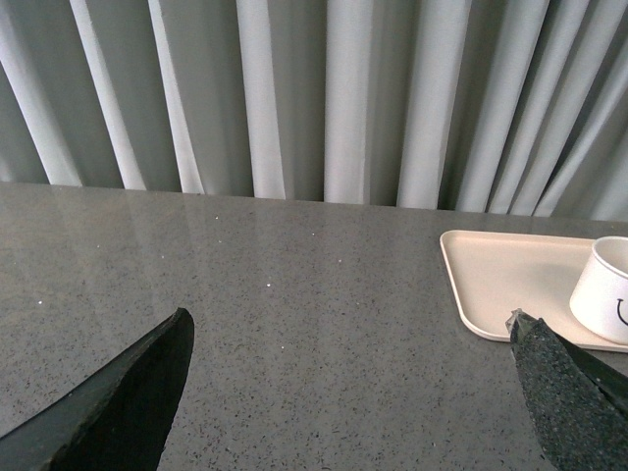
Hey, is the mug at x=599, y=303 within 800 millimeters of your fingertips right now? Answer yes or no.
yes
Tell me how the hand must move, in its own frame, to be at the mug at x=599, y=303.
286 millimeters to the right, 186 millimeters down and 236 millimeters forward
